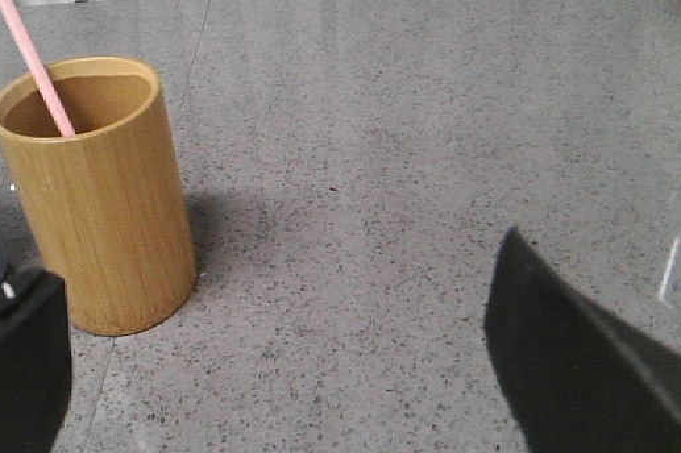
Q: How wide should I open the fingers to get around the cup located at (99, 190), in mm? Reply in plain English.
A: Maybe 77 mm.
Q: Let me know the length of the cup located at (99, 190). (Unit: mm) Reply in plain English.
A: Best guess, 150 mm.
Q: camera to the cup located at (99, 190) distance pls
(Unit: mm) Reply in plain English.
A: Roughly 299 mm from the viewpoint.
